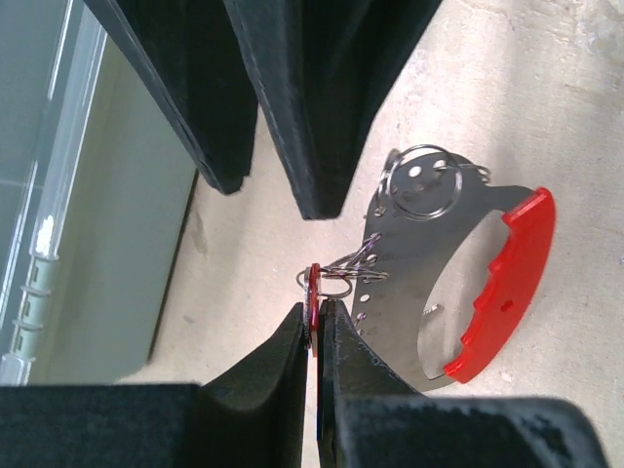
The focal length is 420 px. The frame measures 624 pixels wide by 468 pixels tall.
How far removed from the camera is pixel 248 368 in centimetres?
8.7

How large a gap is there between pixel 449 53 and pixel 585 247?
0.423 ft

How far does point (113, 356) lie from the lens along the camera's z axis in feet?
1.022

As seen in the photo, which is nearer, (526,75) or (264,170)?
(526,75)

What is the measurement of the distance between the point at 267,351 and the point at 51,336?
0.215 metres

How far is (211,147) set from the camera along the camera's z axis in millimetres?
113

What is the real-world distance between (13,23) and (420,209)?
0.209m

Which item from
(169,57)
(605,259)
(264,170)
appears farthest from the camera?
(264,170)

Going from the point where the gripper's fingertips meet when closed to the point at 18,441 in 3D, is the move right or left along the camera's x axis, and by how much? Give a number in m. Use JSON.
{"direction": "left", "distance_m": 0.025}

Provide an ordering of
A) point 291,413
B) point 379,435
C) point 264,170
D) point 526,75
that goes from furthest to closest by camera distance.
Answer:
point 264,170, point 526,75, point 291,413, point 379,435

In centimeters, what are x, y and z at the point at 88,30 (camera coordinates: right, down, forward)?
(-11.2, -10.2, 21.9)

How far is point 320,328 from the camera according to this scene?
0.415ft

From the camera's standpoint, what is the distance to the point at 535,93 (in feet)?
0.684

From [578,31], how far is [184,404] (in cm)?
24.8

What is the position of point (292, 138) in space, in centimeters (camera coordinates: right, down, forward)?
(-0.4, -2.0, 8.9)

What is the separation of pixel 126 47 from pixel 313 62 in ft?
0.144

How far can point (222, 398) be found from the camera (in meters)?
0.067

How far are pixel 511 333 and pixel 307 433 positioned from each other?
0.139 metres

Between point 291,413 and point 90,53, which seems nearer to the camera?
point 291,413

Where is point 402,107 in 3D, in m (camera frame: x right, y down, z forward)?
(0.054, -0.075, 0.247)

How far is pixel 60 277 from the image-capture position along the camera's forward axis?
24.6 cm

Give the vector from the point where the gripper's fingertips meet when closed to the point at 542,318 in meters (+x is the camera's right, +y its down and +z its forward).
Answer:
(0.113, 0.017, 0.053)

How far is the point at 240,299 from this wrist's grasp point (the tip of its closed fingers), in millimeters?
168

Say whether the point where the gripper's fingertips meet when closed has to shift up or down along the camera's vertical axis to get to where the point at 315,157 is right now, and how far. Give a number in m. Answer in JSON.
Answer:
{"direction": "up", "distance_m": 0.042}

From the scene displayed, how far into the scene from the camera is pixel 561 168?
20.0 centimetres

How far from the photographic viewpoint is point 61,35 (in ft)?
0.716

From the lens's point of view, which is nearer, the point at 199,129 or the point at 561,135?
the point at 199,129
